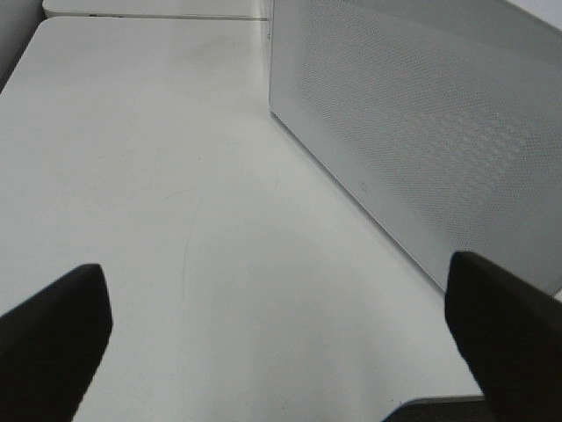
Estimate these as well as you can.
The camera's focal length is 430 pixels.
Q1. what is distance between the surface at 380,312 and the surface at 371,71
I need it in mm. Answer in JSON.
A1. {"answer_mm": 209}

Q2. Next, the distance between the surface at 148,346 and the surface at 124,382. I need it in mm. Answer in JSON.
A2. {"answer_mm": 31}

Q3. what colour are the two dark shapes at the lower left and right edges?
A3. black

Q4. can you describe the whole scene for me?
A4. it's a view looking down at a mostly empty, pale white surface with a few faint marks on it. a grey panel with a fine dotted texture sits at the upper right, and two black gripper fingers poke in from the lower left and right edges.

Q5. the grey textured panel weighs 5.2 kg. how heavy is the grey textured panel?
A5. 5.2 kg

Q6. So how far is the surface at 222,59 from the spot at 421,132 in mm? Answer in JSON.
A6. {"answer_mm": 374}

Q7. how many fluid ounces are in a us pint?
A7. there are 16 fluid ounces in a us pint.

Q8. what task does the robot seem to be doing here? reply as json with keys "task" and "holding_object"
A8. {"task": "unclear, nothing is being handled in view", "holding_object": false}

